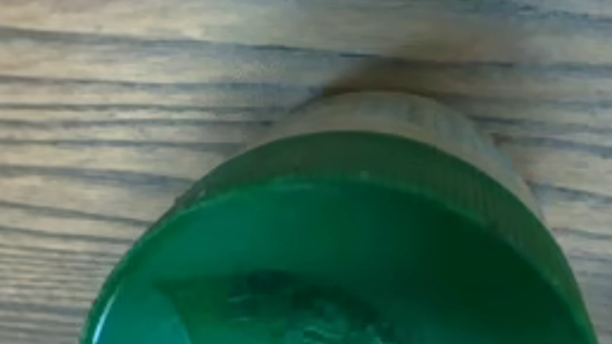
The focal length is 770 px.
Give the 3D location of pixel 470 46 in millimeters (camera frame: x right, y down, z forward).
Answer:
(33, -25, 161)

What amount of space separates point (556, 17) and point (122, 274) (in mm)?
108

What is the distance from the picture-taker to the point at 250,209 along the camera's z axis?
0.084 m

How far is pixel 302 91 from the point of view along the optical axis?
0.549ft

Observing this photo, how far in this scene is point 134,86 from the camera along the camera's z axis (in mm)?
173

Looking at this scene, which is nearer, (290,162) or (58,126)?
(290,162)

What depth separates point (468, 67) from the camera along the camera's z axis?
0.161m

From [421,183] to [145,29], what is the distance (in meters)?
0.104

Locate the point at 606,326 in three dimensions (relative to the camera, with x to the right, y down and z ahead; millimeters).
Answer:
(65, 34, 167)

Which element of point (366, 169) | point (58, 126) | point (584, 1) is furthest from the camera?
point (58, 126)

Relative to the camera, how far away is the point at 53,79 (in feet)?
0.575

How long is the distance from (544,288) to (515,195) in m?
0.023

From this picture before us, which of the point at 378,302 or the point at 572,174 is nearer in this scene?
the point at 378,302

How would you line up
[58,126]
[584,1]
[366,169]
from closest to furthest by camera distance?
[366,169] → [584,1] → [58,126]

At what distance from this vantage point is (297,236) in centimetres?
8.4

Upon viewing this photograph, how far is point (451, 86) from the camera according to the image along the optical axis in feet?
0.533

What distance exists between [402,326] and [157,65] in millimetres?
105

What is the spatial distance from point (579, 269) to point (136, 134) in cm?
10.2

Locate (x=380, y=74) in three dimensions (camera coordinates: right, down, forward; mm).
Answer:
(15, -20, 164)

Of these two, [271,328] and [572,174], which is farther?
[572,174]

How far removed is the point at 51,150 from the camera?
7.03 inches

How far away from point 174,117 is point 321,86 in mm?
34

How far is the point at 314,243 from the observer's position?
8.4cm
